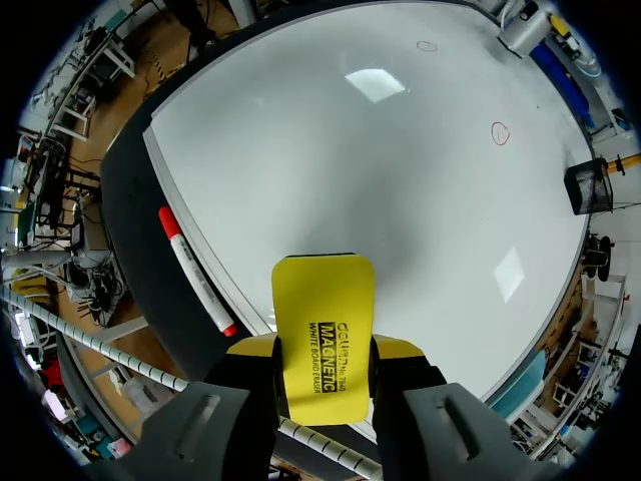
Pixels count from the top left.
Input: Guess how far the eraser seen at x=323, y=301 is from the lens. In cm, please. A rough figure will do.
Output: ~9 cm.
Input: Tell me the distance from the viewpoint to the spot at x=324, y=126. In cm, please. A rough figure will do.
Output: ~17 cm.
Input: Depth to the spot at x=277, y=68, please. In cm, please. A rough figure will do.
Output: ~17 cm.
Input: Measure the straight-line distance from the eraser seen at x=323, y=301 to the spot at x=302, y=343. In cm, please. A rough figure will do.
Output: ~2 cm.
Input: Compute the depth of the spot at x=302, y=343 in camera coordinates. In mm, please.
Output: ~90 mm.
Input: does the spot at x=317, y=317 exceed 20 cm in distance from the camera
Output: No.
